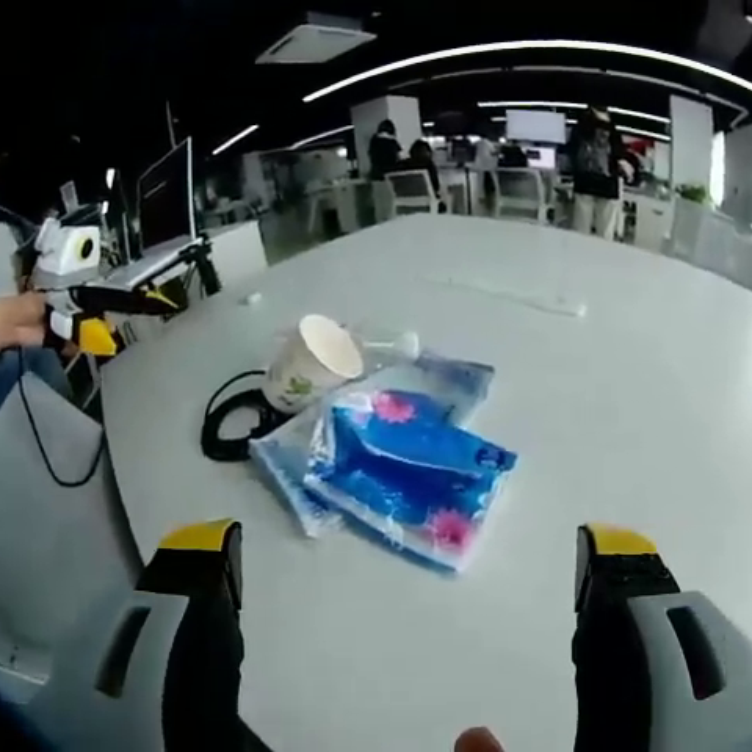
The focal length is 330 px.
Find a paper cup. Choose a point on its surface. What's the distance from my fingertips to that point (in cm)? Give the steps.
Where the fingertips would meet: at (429, 517), depth ≈ 12.8 cm
Paper cup: at (320, 359), depth ≈ 26.5 cm
Forward = object depth - fingertip depth = 26.5 - 12.8 = 13.7 cm
Right of the fingertips ≈ -7.8 cm
Down from the fingertips ≈ -7.4 cm
Total distance = √(forward² + right² + down²) = √(13.7² + (-7.8)² + (-7.4)²) = 17.4 cm
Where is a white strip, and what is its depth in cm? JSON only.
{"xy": [249, 129], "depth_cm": 353.9}
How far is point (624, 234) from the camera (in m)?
2.17
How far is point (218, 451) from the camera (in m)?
0.28
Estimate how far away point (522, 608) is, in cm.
16.0
